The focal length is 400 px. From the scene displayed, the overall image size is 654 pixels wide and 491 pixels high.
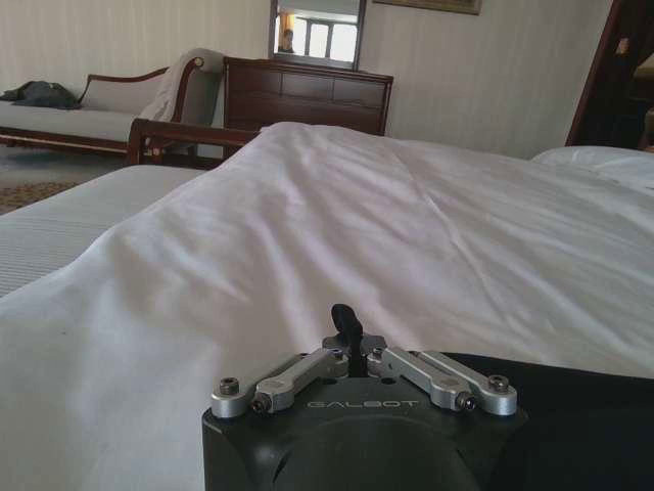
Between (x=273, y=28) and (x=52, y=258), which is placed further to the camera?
(x=273, y=28)

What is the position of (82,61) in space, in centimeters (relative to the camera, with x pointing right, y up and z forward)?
(-197.6, 150.8, 318.1)

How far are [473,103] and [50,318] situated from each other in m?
3.527

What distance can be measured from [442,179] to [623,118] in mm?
3163

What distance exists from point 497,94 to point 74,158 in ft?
11.224

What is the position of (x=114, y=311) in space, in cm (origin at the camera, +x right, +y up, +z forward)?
(-13.6, -3.8, 25.3)

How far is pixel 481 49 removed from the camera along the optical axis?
3110 mm

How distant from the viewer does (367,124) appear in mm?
2873

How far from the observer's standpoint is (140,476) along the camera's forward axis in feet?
0.505

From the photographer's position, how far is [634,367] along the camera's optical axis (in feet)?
0.952

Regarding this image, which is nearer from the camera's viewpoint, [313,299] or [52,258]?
[313,299]

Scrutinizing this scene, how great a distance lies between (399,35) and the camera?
3.084 m

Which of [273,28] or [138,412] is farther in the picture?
[273,28]

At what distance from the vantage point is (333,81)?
109.44 inches

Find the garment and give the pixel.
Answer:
(572, 409)

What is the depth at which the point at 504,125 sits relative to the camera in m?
3.313

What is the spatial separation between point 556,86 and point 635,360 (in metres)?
3.582

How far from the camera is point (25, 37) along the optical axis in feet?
10.238
